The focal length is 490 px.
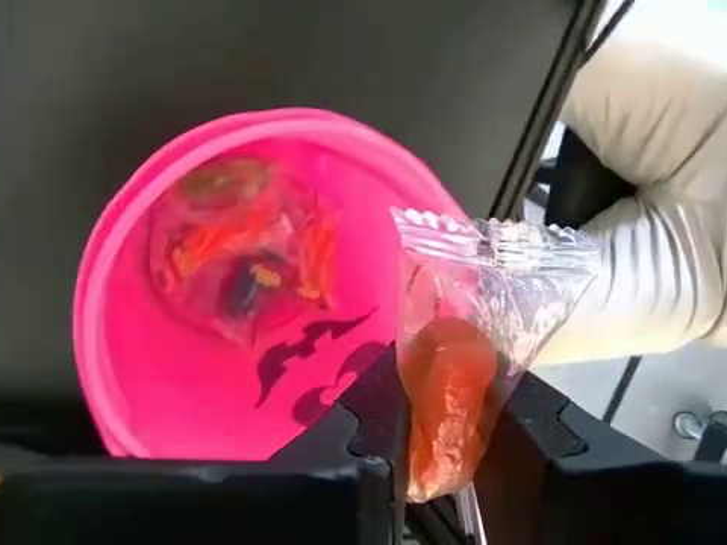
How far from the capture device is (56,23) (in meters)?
0.215

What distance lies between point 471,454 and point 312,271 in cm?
19.4

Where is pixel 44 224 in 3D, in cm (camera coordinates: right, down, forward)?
(-15.2, -2.3, 23.4)

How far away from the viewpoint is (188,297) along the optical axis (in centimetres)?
25.4

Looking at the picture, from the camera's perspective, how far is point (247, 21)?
0.815 feet

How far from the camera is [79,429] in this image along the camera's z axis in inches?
10.32

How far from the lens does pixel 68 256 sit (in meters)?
0.243

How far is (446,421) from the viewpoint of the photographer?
0.079 meters

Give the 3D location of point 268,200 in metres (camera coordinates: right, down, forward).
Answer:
(-0.049, -0.037, 0.255)

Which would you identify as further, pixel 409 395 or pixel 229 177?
pixel 229 177

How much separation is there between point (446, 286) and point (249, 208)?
19.2 cm

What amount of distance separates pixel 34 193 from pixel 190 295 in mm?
84

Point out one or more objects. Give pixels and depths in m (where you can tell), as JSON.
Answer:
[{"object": "clear candy packet", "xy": [452, 385]}, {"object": "pink bucket", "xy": [224, 288], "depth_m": 0.261}]

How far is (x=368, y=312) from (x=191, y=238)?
98 millimetres

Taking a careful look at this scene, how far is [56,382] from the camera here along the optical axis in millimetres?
256

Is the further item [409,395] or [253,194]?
[253,194]

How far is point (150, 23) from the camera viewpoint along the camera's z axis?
23.0cm

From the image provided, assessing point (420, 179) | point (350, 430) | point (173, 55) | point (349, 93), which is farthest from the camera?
point (349, 93)
